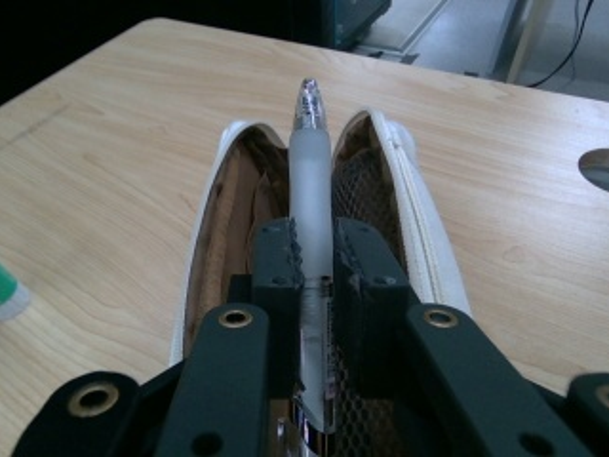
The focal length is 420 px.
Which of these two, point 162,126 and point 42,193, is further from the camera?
point 162,126

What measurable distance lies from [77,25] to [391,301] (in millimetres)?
1042

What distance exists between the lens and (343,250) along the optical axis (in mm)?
88

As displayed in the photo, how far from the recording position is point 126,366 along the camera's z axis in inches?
8.96

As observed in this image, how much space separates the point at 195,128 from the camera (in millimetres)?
370

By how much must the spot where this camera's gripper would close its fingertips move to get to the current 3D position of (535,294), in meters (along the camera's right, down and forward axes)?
(0.129, 0.031, 0.129)

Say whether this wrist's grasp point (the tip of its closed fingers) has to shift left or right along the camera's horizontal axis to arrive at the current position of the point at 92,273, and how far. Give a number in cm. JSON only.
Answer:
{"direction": "left", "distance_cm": 14.6}

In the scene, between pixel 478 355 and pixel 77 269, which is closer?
pixel 478 355

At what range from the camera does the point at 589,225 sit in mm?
270

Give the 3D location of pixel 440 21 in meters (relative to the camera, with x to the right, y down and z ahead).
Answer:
(0.596, -0.909, 1.850)

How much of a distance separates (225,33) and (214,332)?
19.77 inches

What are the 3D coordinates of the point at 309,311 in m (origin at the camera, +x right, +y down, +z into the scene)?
(0.001, 0.019, 0.093)

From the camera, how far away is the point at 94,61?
0.475 meters

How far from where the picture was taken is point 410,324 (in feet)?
0.230

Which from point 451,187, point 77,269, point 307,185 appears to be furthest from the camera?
point 451,187

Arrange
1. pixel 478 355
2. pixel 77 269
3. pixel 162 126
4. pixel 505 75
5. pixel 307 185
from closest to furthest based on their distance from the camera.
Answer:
pixel 478 355 < pixel 307 185 < pixel 77 269 < pixel 162 126 < pixel 505 75

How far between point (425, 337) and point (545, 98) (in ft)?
1.211

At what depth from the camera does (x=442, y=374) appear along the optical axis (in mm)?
58

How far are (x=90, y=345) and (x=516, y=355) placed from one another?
0.236 m

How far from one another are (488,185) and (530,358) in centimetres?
12.7

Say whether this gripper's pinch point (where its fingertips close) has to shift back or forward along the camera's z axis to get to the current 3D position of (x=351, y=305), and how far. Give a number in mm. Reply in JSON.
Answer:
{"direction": "back", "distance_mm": 32}

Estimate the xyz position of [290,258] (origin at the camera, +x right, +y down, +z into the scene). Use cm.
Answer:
(-0.3, 0.6, 8.2)

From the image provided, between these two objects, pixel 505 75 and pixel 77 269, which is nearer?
pixel 77 269

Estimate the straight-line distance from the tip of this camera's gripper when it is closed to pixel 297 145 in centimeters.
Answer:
3.2

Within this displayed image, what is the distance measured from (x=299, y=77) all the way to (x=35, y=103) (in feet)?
0.933

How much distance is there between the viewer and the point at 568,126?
0.333 meters

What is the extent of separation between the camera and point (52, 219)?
307 millimetres
